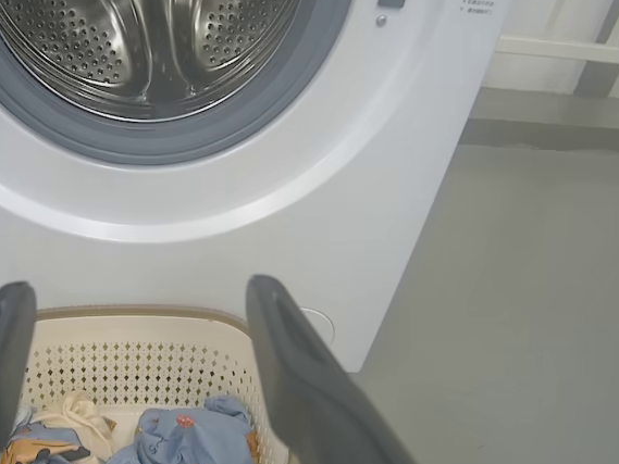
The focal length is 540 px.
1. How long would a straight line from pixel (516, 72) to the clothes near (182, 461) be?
I get 1494 millimeters.
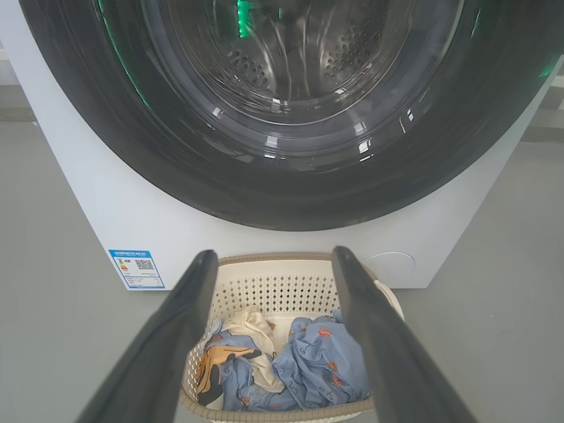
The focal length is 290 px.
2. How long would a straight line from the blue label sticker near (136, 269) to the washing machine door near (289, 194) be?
I get 313 millimeters.
